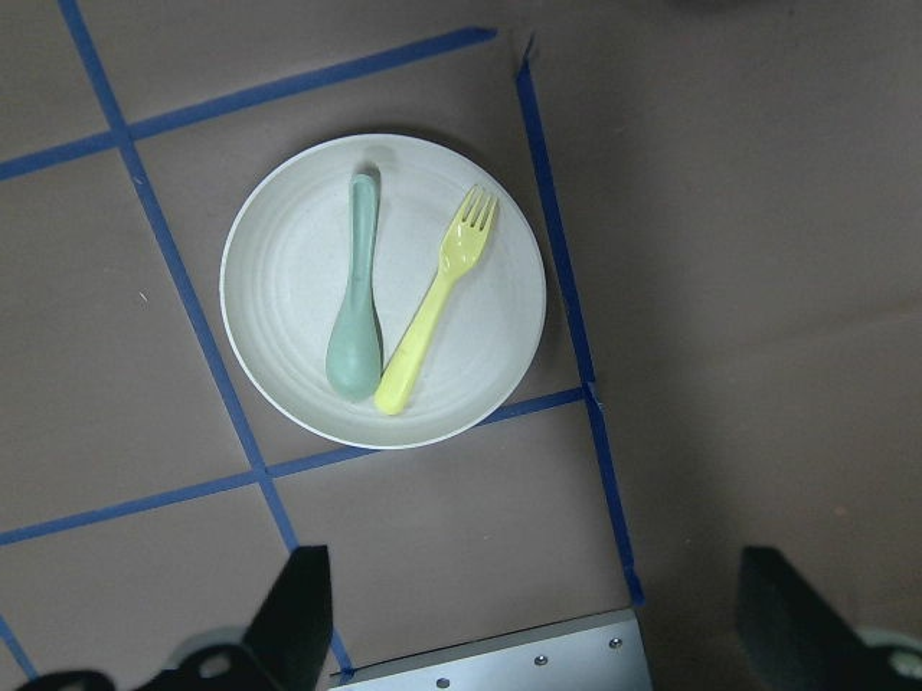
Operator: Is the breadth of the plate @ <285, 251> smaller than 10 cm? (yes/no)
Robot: no
